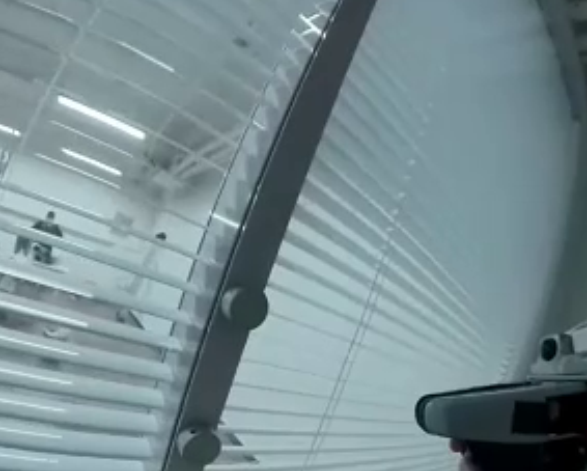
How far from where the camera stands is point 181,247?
22.0cm

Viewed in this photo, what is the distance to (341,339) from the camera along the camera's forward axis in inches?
12.62

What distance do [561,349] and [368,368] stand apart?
22.1 cm

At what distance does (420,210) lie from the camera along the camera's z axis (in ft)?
1.325

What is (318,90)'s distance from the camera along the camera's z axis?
265mm

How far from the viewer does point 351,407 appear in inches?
13.13

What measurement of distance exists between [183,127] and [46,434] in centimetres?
23.6

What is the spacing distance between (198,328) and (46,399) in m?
0.118

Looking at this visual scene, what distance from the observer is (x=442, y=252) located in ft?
1.441

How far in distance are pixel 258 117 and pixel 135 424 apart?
0.255m

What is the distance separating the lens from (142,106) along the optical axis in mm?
207

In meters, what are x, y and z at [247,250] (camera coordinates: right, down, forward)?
(-0.033, 0.010, 0.230)

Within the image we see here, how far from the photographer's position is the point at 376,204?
352 millimetres

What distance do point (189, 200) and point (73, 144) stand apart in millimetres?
85

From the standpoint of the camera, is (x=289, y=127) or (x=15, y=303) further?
(x=289, y=127)

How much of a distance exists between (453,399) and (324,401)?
0.189 metres

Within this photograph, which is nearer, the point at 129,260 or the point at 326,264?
the point at 129,260

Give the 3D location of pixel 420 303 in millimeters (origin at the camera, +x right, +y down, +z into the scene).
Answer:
(176, 88, 412)

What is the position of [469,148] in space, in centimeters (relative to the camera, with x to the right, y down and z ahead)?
(27.1, -14.9, 47.7)

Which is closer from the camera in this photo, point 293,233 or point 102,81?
point 102,81

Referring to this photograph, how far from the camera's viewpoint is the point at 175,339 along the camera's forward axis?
0.211 m
